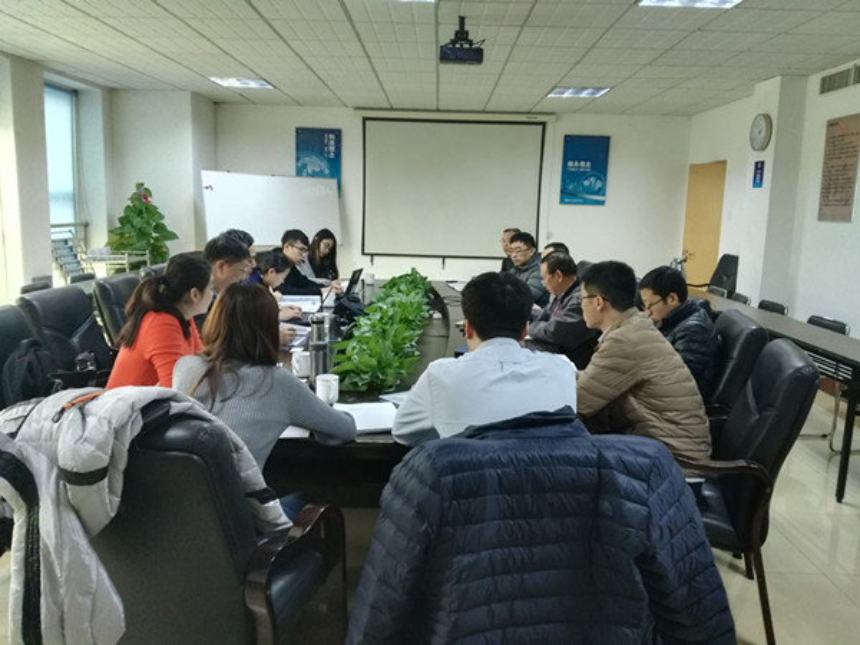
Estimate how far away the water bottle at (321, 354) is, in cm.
299.7
